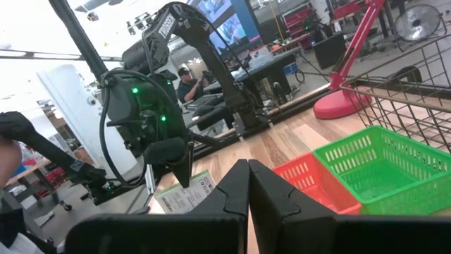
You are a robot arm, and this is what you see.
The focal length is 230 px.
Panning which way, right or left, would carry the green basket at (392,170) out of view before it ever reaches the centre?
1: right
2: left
2
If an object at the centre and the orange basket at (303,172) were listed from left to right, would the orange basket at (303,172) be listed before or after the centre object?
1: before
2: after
2
